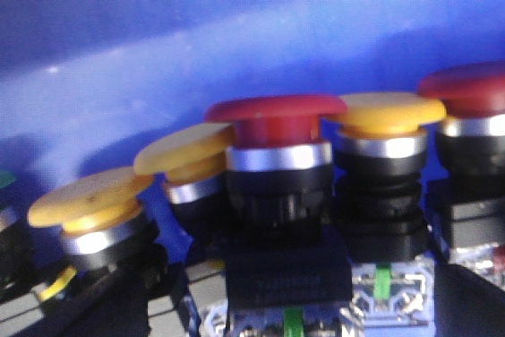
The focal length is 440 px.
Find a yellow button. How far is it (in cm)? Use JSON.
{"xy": [377, 116], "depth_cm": 12.6}
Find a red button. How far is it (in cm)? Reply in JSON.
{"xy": [488, 89], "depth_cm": 12.3}
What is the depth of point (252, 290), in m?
0.109
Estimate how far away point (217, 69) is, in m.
0.150
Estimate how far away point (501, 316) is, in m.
0.081
